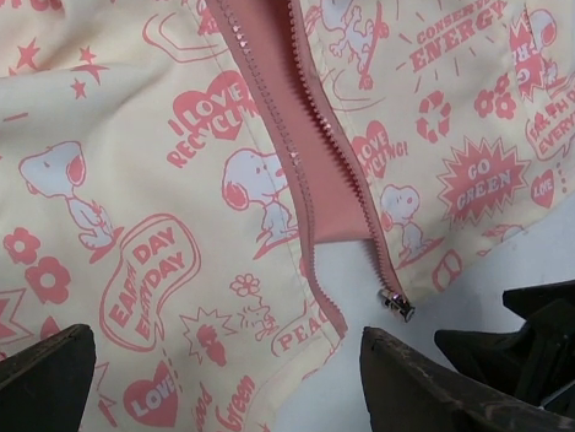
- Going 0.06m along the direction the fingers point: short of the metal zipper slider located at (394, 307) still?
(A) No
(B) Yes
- B
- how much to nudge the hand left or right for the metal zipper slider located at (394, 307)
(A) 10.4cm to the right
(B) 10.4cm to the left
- A
